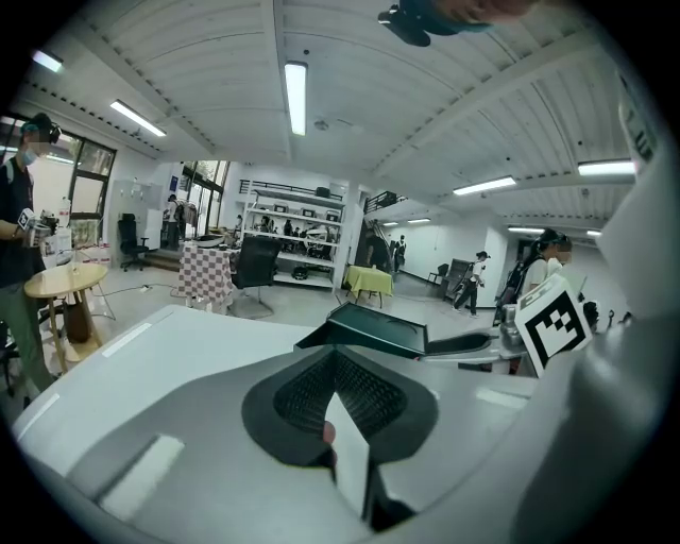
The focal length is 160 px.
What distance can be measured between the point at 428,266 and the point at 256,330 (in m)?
6.517

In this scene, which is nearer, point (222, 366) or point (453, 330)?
point (222, 366)

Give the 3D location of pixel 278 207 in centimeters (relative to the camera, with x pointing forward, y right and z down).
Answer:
(305.1, -116.9, -128.3)

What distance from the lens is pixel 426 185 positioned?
11.332 ft

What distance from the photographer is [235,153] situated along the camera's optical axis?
113.98 inches

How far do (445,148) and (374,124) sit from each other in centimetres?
120.9

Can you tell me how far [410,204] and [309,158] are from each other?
3.756m

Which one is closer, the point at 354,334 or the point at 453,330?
the point at 354,334

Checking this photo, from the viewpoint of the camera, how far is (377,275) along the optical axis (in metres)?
2.766

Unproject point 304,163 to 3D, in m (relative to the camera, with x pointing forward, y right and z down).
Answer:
(3.271, -0.738, -2.481)

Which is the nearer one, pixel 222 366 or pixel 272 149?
pixel 222 366

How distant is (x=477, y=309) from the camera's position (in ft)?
13.234

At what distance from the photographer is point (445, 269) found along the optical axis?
15.878 ft

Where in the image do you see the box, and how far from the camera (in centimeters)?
[372,333], 35.2 centimeters

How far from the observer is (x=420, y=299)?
13.858 ft

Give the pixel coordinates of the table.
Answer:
(159,341)

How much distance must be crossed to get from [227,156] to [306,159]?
1.892 meters

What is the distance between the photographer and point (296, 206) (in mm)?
3638

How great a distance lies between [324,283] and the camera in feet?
11.522
